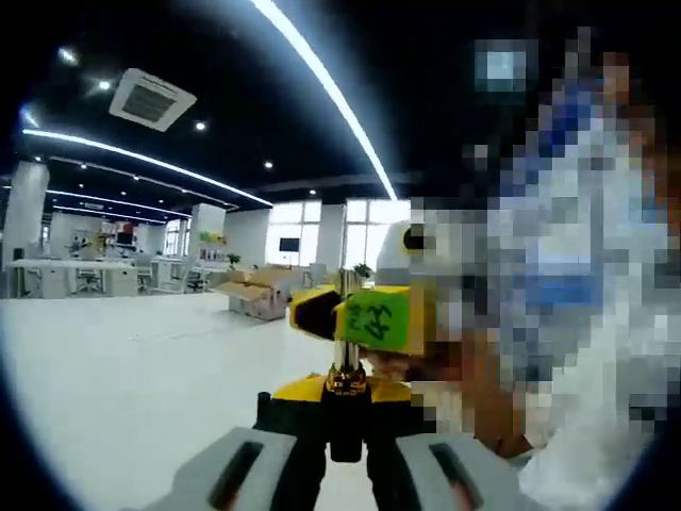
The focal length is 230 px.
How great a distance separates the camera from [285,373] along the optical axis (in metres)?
0.431

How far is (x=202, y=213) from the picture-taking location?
428.2 cm

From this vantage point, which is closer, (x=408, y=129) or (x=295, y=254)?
(x=408, y=129)

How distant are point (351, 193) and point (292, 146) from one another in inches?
85.98

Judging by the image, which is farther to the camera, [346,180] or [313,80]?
[346,180]

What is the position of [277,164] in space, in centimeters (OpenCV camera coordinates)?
(-131.2, -200.4, 387.0)

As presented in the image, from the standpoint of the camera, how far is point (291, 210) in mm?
5804

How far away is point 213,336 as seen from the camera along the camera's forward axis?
54.8 centimetres

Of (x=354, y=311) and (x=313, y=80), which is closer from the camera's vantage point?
(x=354, y=311)

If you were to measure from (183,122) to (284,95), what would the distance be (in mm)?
1638

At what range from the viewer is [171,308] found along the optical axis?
0.727 metres

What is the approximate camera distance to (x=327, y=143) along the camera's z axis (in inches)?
124.85

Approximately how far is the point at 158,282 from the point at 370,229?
5276mm

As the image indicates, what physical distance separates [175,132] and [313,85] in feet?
7.695

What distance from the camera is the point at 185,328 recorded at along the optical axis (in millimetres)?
558

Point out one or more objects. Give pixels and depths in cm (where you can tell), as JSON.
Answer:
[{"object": "white table", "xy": [117, 394]}, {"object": "green label", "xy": [375, 317], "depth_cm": 7.7}, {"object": "long ceiling light strip", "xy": [337, 96], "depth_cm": 169.8}, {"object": "lipstick", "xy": [346, 411], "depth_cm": 8.2}]

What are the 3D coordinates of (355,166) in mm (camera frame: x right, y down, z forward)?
(203, -1909, 3914)

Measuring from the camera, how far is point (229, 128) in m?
2.548
